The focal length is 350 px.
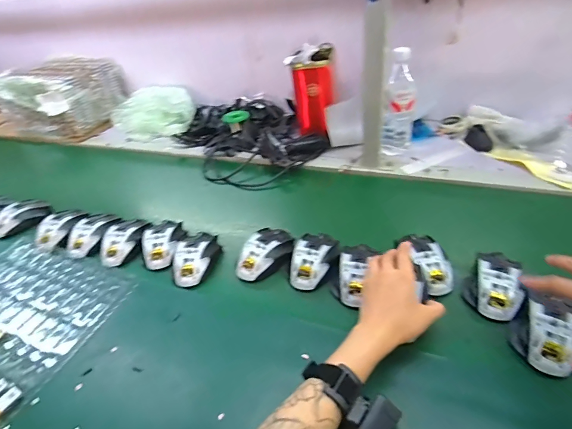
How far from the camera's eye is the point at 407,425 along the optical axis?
15.12 inches

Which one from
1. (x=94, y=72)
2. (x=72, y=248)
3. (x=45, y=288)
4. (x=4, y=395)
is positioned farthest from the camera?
(x=94, y=72)

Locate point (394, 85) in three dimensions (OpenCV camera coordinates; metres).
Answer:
(0.223, -0.266, 0.727)

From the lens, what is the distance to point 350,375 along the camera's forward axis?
354 mm

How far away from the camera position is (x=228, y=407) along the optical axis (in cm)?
42.2

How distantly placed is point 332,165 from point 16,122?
1.075 metres

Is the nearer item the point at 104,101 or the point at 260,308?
the point at 260,308

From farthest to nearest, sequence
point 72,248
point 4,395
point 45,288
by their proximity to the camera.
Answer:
point 72,248, point 45,288, point 4,395

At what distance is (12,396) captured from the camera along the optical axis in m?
0.448

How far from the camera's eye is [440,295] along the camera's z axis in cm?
50.5

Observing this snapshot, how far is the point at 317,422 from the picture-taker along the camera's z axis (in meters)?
0.323

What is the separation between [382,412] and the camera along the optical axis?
35.5cm

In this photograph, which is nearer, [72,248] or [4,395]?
[4,395]

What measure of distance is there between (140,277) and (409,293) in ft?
1.411

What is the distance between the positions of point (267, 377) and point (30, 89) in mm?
1067

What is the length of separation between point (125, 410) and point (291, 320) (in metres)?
0.231

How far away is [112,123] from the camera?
3.629 ft

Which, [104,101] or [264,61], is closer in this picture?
[264,61]

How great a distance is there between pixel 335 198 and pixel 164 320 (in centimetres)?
40.9

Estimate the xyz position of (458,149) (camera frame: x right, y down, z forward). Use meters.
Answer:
(0.393, -0.147, 0.805)

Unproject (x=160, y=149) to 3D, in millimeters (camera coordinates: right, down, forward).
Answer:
(-359, -187, 1011)

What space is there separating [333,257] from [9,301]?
1.766 ft

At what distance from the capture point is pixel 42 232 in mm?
694
